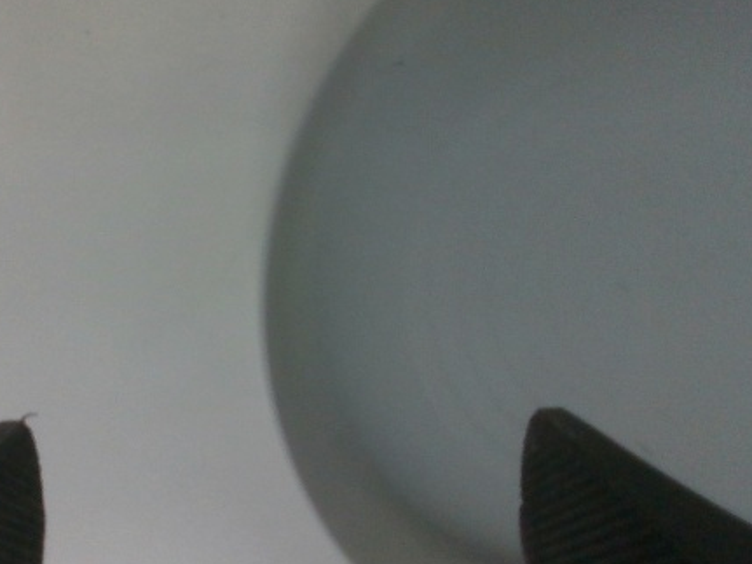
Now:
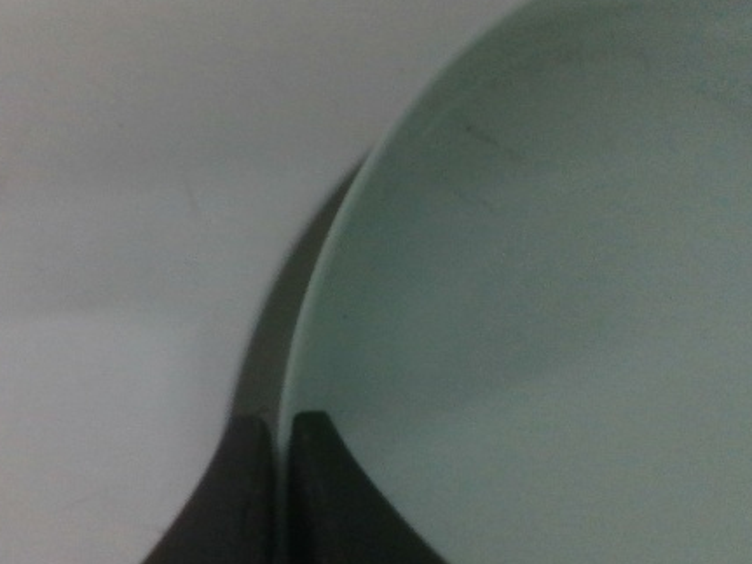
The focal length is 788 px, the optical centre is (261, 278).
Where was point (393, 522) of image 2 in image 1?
on the gripper
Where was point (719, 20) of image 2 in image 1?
out of view
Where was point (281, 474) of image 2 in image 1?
on the gripper
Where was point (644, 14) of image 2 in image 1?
out of view
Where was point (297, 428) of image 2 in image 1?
on the gripper
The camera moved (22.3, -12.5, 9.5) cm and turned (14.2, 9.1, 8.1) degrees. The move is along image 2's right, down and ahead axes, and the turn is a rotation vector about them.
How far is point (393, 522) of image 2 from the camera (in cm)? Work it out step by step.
Match in image 1: it moves with the camera, so can't triangulate
Estimated depth ≈ 8.5 cm
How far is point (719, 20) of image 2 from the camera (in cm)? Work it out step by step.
Match in image 1: out of view, so can't triangulate
Estimated depth ≈ 18.6 cm
